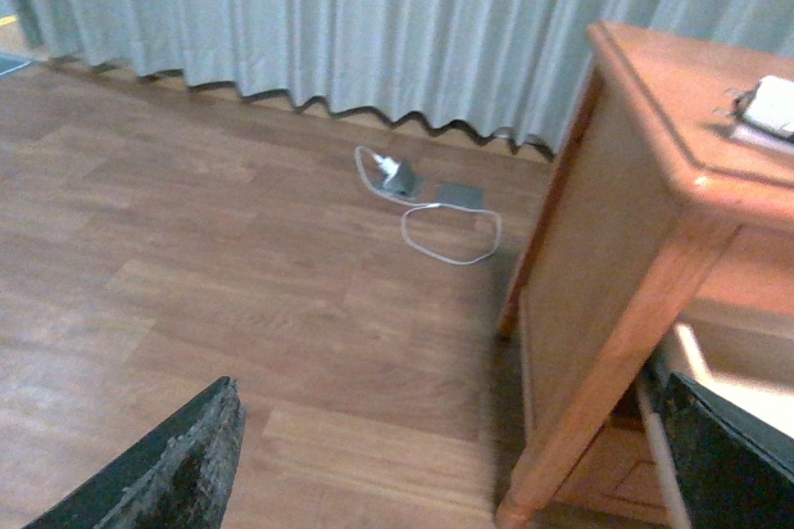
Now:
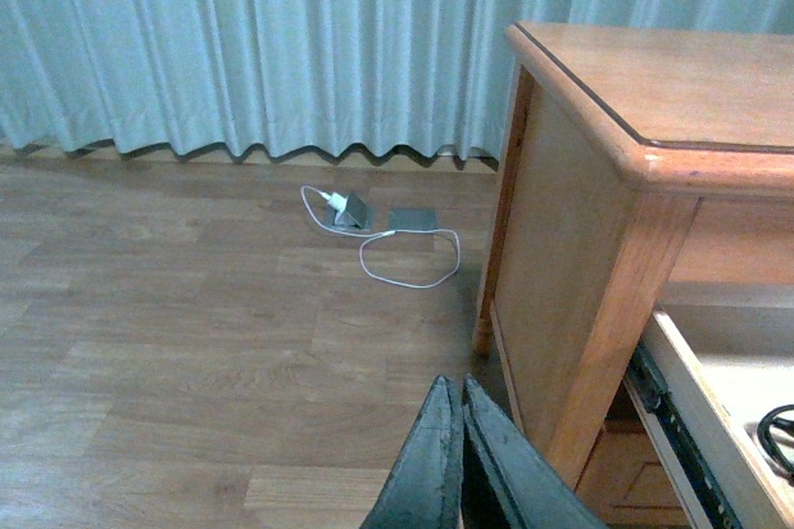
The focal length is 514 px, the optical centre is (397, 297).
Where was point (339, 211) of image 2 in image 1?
[389, 176]
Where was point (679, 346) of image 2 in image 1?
[692, 357]
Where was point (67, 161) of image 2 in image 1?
[137, 85]
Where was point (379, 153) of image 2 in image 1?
[436, 125]
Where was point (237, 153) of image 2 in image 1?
[299, 103]
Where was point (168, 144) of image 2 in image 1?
[234, 83]
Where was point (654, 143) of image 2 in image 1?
[708, 166]
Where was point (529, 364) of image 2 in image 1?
[549, 351]
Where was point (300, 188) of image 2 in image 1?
[355, 147]
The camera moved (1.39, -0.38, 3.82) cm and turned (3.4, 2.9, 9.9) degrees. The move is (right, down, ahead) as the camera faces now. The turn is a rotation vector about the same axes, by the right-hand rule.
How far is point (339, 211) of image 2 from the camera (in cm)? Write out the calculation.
Same point in image 1: (389, 176)
Lens distortion: small
Corrected for the turn = (389, 176) rotated by (-3.4, -2.9, -9.9) degrees = (345, 213)
Parallax in x = 345 - 339 = 6 px, too small to triangulate
Estimated depth ≈ 130.8 cm
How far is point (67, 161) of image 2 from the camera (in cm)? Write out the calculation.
Same point in image 1: (137, 85)
Lens distortion: small
Corrected for the turn = (137, 85) rotated by (-3.4, -2.9, -9.9) degrees = (79, 164)
Parallax in x = 79 - 67 = 12 px
Pixels from centre = 79 - 397 = -318 px
Depth = (focal length * move right - pixels from centre * move ahead) / parallax = (514 * 1.39 - (-318) * 3.82) / 12 = (714.46 - (-1214.76)) / 12 = 1929.22 / 12 = 160.8 cm
